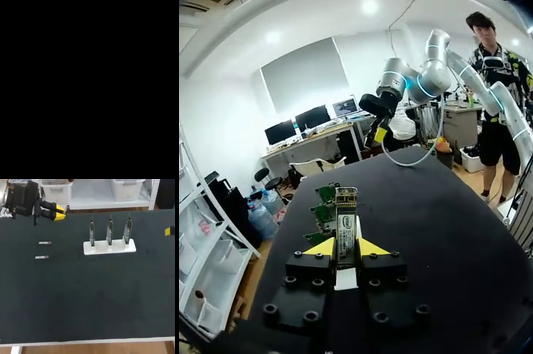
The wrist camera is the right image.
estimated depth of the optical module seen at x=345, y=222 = 11.2 cm.
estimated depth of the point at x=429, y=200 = 43.1 cm.
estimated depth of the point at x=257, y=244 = 143.6 cm.
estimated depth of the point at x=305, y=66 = 237.7 cm.
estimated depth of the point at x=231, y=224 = 109.7 cm.
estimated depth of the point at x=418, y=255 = 29.3 cm.
